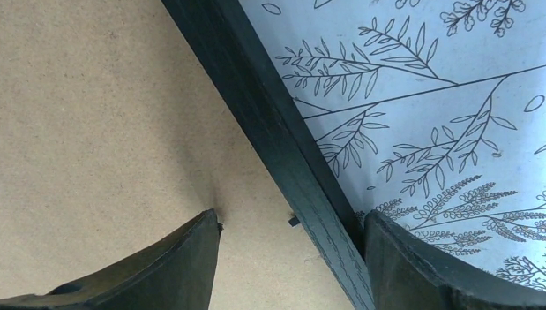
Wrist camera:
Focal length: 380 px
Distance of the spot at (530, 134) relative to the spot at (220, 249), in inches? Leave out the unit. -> 4.9
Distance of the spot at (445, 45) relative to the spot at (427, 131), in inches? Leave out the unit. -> 1.1
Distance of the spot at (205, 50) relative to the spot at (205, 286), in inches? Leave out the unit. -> 3.0
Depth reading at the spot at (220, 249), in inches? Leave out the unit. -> 6.5
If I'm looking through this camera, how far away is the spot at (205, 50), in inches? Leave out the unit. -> 4.7
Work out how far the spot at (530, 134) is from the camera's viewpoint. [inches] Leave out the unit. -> 4.6
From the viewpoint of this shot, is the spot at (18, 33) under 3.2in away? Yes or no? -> no
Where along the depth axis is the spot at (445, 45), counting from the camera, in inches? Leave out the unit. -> 4.3
